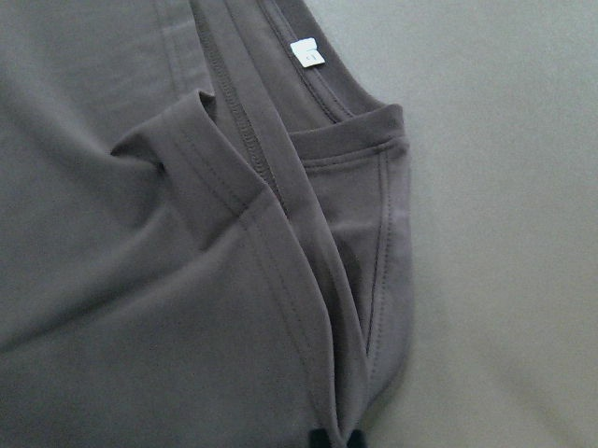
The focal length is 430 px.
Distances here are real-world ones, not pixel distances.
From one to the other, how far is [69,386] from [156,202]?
8.6 cm

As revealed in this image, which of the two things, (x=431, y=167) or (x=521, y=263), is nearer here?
(x=521, y=263)

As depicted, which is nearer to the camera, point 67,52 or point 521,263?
point 521,263

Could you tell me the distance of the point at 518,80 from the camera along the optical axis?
213mm

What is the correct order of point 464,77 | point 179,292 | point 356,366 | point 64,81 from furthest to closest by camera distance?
point 64,81 > point 464,77 > point 179,292 > point 356,366

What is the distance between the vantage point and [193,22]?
0.25 meters

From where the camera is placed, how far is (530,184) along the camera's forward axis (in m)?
0.19

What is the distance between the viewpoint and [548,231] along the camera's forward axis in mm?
183

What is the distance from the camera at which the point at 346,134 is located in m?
0.21

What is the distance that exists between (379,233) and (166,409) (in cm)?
11.0

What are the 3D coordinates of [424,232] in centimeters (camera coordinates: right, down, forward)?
(5.5, 0.5, 18.9)

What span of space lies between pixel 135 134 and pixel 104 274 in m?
0.07

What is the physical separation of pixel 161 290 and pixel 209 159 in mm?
62

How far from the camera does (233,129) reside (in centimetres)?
21.7

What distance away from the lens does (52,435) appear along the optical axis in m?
0.17

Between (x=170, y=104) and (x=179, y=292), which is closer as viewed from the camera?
(x=179, y=292)

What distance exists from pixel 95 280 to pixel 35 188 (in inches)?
2.50

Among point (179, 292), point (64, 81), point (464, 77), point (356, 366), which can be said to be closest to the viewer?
point (356, 366)

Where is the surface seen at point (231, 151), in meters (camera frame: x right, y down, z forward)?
(-0.030, -0.032, 0.192)

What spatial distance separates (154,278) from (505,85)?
19.2cm

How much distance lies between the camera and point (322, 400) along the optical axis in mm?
156

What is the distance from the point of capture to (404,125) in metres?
0.21

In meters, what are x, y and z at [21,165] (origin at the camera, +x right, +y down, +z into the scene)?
(-0.143, -0.029, 0.222)
